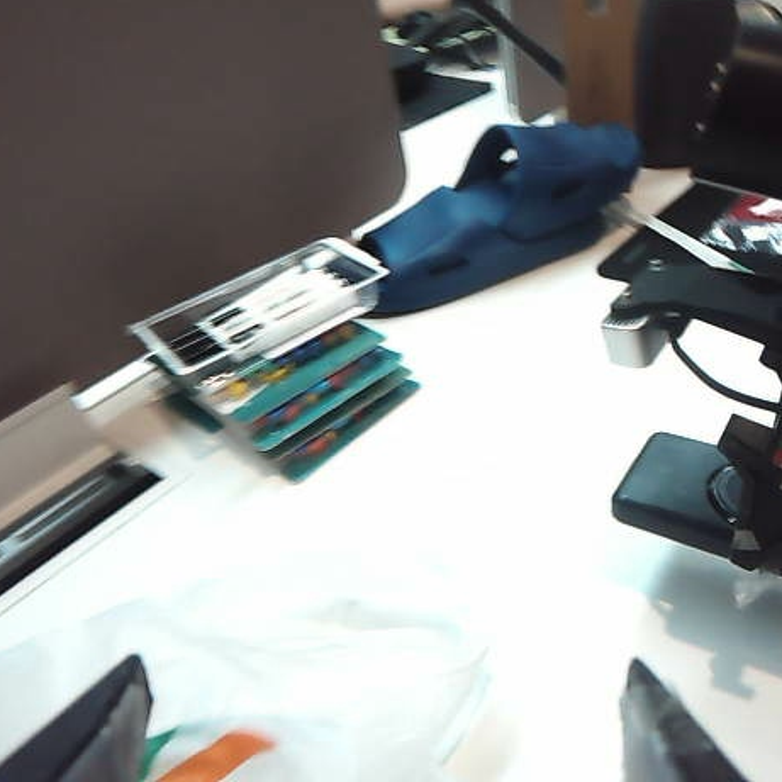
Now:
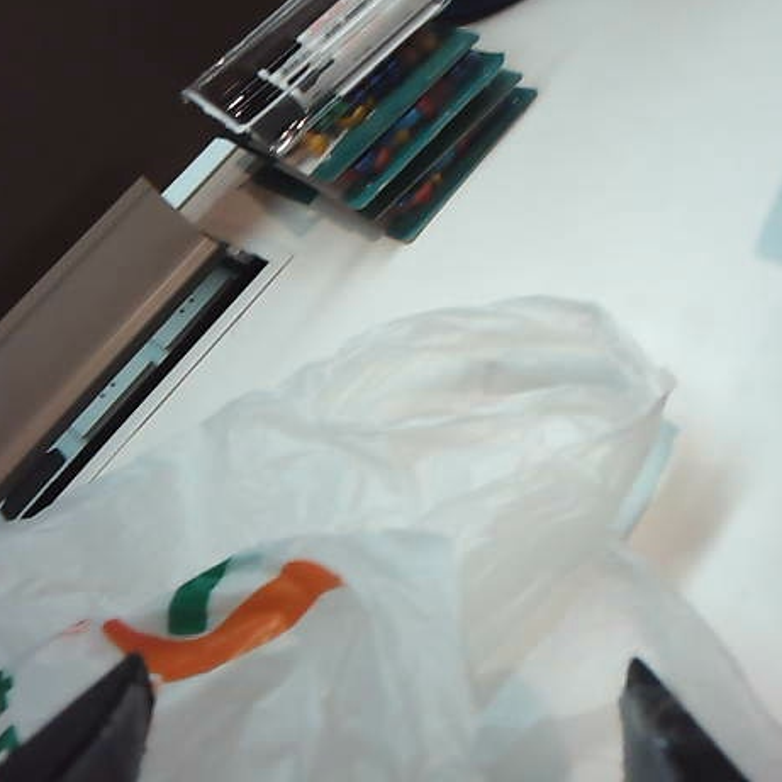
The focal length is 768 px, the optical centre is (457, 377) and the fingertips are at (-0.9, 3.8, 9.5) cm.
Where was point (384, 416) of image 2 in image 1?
[260, 635]
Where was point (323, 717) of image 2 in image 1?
out of view
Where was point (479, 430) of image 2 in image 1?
[340, 657]
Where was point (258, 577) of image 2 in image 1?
[198, 744]
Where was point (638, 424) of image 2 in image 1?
[464, 669]
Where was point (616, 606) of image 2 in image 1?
out of view
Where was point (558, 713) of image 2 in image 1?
out of view
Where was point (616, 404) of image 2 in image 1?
[449, 651]
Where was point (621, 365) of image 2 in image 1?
[456, 620]
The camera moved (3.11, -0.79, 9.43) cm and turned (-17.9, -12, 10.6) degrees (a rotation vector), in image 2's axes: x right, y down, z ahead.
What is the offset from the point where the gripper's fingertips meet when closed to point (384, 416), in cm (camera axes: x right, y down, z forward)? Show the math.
Same point in image 1: (260, 635)
Lens distortion: small
With the camera's turn undone = (260, 635) rotated by (17.9, 12, -10.6) degrees = (457, 398)
Disparity in x = 457 - 384 = 73 px
Pixels from centre = 457 - 457 = 0 px
Depth = (focal length * move right - pixels from centre * move ahead) / disparity = (768 * 3.11 - 0 * 9.43) / 73 = (2388.48 - 0) / 73 = 2388.48 / 73 = 32.7 cm
Right of the camera = (x - centre x) * depth / focal length = (384 - 457) * 32.7 / 768 = -3.1 cm
Down from the camera = (y - centre y) * depth / focal length = (416 - 377) * 32.7 / 768 = 1.7 cm
From the fingertips = (right, down, depth) - fingertips = (-3.1, 1.7, 32.7) - (-0.9, 3.8, 9.5) = (-2.2, -2.1, 23.2) cm
Would closing now pinch that exact spot? no
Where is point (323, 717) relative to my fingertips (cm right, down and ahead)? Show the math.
Same point in image 1: out of view, so can't triangulate
Estimated depth ~ 15.4 cm
Right of the camera = (x - centre x) * depth / focal length = (323 - 457) * 15.4 / 768 = -2.7 cm
Down from the camera = (y - centre y) * depth / focal length = (717 - 377) * 15.4 / 768 = 6.8 cm
From the fingertips = (right, down, depth) - fingertips = (-2.7, 6.8, 15.4) - (-0.9, 3.8, 9.5) = (-1.8, 3.0, 5.9) cm
Would closing now pinch that exact spot? no
